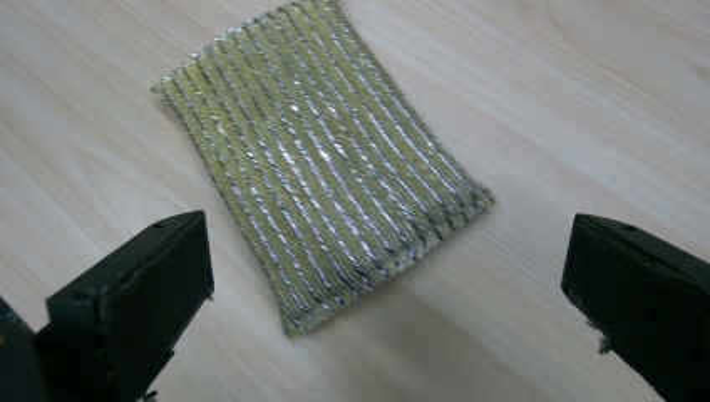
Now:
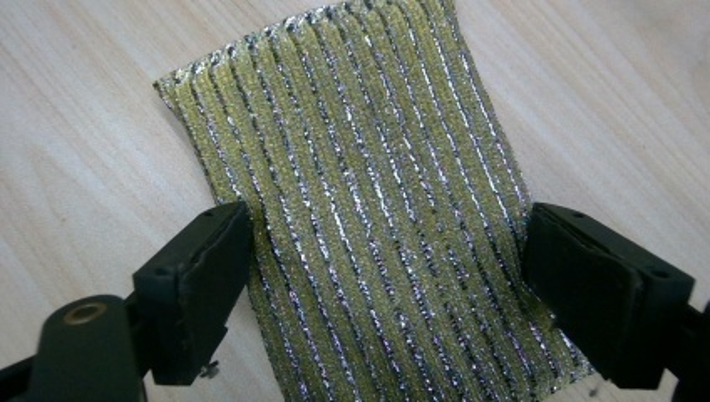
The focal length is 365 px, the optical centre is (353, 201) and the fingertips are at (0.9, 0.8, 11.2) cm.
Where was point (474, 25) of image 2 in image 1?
[357, 9]
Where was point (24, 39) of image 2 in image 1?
[52, 72]
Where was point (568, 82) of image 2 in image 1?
[430, 31]
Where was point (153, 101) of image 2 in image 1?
[153, 103]
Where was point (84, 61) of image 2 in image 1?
[101, 85]
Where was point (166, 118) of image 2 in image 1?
[166, 115]
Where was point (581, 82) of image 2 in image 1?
[439, 29]
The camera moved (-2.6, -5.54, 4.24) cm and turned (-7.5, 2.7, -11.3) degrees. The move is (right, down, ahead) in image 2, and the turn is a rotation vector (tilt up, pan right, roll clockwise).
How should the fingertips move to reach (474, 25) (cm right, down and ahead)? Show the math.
Same point in image 1: (357, 9)
Lens distortion: small
Without the rotation = (357, 9) rotated by (7.5, -2.7, 11.3) degrees = (385, -53)
Parallax in x = 385 - 474 = -89 px
Pixels from centre = 385 - 353 = 32 px
Depth = (focal length * move right - pixels from centre * move ahead) / parallax = (365 * (-2.6) - 32 * 4.24) / (-89) = (-949 - 135.68) / (-89) = -1084.68 / (-89) = 12.2 cm
Right of the camera = (x - centre x) * depth / focal length = (474 - 353) * 12.2 / 365 = 4.0 cm
Down from the camera = (y - centre y) * depth / focal length = (25 - 201) * 12.2 / 365 = -5.9 cm
From the fingertips = (right, down, depth) - fingertips = (4.0, -5.9, 12.2) - (0.9, 0.8, 11.2) = (3.1, -6.7, 1.0) cm
Between the fingers? no
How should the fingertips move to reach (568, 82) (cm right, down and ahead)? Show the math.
Same point in image 1: (430, 31)
Lens distortion: small
Without the rotation = (430, 31) rotated by (7.5, -2.7, 11.3) degrees = (455, -10)
Parallax in x = 455 - 568 = -113 px
Pixels from centre = 455 - 353 = 102 px
Depth = (focal length * move right - pixels from centre * move ahead) / parallax = (365 * (-2.6) - 102 * 4.24) / (-113) = (-949 - 432.48) / (-113) = -1381.48 / (-113) = 12.2 cm
Right of the camera = (x - centre x) * depth / focal length = (568 - 353) * 12.2 / 365 = 7.2 cm
Down from the camera = (y - centre y) * depth / focal length = (82 - 201) * 12.2 / 365 = -4.0 cm
From the fingertips = (right, down, depth) - fingertips = (7.2, -4.0, 12.2) - (0.9, 0.8, 11.2) = (6.3, -4.8, 1.0) cm
Between the fingers? no
